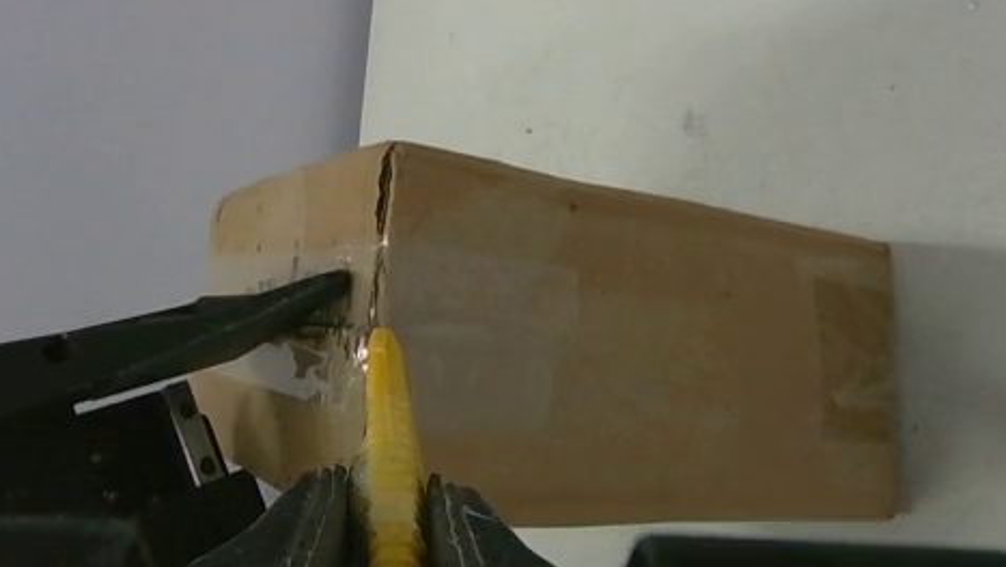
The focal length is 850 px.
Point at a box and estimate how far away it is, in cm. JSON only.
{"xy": [632, 358], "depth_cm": 24.6}
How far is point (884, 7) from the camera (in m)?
0.32
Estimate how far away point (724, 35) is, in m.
0.39
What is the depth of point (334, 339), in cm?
23.2
